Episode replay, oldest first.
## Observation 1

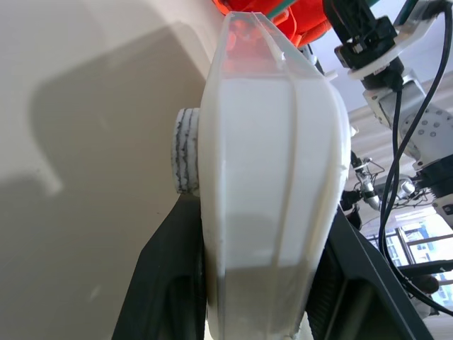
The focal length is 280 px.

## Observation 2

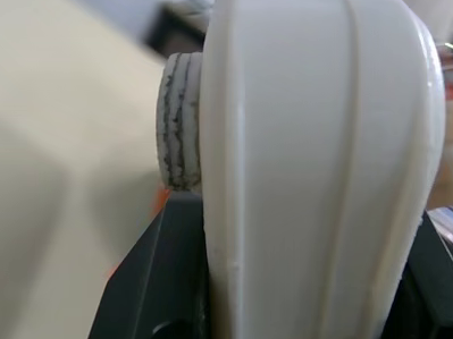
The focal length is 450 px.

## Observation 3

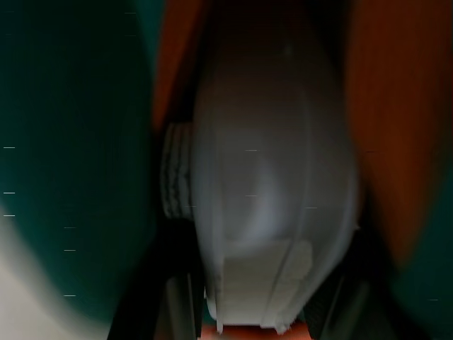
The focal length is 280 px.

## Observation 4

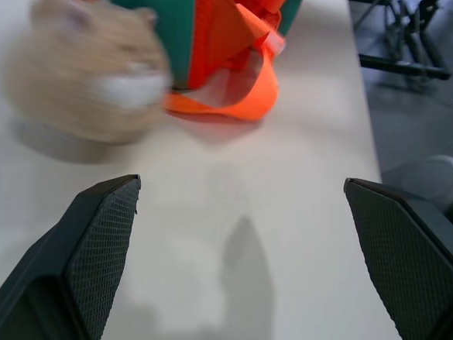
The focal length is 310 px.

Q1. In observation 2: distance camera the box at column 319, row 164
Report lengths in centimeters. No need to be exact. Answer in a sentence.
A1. Looking through the camera, the box at column 319, row 164 is about 5 cm away.

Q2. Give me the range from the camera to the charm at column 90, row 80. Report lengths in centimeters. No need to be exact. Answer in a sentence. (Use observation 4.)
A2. The distance between the lens and the charm at column 90, row 80 is 13 cm.

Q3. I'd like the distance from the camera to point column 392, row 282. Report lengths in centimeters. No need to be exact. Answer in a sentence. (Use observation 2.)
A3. The camera sees point column 392, row 282 at a depth of 6 cm.

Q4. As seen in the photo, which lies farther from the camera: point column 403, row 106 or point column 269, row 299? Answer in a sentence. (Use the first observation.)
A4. Ranking point column 403, row 106 and point column 269, row 299 by depth, the farther comes out as point column 403, row 106.

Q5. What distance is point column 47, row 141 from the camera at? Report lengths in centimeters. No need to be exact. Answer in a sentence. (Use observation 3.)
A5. Point column 47, row 141 appears at a camera distance of 7 cm.

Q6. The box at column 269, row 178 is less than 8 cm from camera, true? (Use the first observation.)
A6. yes

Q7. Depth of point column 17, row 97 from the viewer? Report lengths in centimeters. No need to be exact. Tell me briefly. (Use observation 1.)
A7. Point column 17, row 97 is at a depth of 9 cm.

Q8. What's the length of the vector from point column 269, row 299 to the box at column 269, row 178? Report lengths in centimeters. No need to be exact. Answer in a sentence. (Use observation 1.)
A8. In the real scene, point column 269, row 299 and the box at column 269, row 178 are separated by 3 cm, point to point.

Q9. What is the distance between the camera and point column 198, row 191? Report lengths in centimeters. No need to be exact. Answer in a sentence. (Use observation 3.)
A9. The camera is separated from point column 198, row 191 by 6 cm.

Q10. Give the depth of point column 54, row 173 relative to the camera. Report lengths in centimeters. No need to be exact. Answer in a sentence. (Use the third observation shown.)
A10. The camera is separated from point column 54, row 173 by 7 cm.

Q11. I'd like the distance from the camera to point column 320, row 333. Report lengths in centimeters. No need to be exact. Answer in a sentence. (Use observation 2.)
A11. Judging by eye, point column 320, row 333 is 6 cm from the camera.

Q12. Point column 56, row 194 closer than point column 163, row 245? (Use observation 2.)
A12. no

